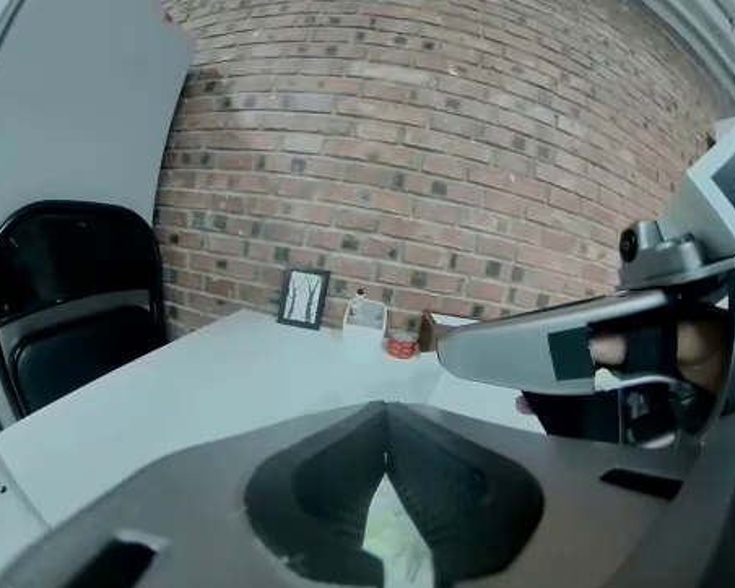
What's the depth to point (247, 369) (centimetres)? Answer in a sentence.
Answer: The z-distance from the camera to point (247, 369) is 38.9 centimetres.
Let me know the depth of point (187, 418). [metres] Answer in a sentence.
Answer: In camera coordinates, point (187, 418) has a depth of 0.251 metres.
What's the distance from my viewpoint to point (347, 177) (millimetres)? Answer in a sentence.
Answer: In this image, the depth of point (347, 177) is roughly 571 millimetres.
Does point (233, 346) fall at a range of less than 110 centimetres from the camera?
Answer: yes
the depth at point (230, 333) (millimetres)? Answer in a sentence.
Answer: The distance between the lens and point (230, 333) is 495 millimetres.
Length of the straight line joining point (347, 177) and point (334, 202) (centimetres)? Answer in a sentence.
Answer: Measured point to point, point (347, 177) and point (334, 202) are 6.9 centimetres apart.
